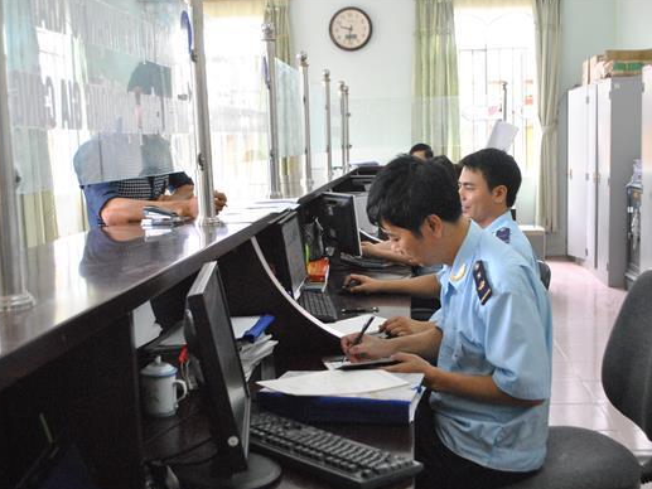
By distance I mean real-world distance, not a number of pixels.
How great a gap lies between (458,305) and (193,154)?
31.9 inches

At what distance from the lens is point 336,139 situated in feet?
22.4

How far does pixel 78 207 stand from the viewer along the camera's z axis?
5.53 metres

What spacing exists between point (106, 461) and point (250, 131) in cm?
276

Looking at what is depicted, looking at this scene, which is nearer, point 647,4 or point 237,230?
point 237,230

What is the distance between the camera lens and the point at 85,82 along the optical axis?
5.05ft

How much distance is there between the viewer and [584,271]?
7655mm

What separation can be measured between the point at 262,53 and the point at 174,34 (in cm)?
146

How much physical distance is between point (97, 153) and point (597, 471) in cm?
129

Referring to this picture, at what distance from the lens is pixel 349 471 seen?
4.32 feet

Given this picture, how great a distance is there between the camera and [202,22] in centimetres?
210

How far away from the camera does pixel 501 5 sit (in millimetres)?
8117

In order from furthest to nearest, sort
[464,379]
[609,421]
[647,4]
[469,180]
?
[647,4], [609,421], [469,180], [464,379]

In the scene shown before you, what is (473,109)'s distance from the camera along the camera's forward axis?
8.28m

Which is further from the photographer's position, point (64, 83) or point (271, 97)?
point (271, 97)

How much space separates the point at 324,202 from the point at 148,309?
74.0 inches

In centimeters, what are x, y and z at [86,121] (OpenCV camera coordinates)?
(-45, -23, 155)

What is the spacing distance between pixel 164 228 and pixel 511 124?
5.95 meters

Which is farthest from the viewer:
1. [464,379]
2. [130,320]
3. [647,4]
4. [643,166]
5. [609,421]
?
[647,4]

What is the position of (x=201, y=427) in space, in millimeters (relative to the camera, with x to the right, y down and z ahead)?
(-232, 342, 1536)

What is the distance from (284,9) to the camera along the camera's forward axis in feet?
27.0

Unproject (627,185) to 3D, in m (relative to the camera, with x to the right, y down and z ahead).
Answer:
(2.48, -0.48, 6.71)

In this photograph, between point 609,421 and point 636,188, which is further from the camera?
point 636,188
